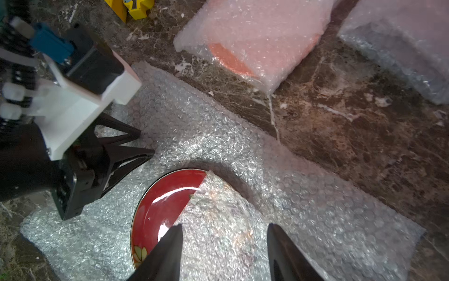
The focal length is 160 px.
Q: Sideways direction to move the gripper away from the bubble wrap at pixel (357,240)?
A: Left.
Q: In the picture, would the bubble wrap at pixel (357,240) be moved right or left to get to the red plate at pixel (162,203)?
A: Left.
Q: Is advancing the gripper 2 centimetres too little to take its fingertips up to the bubble wrap at pixel (357,240)? (yes/no)
A: Yes.
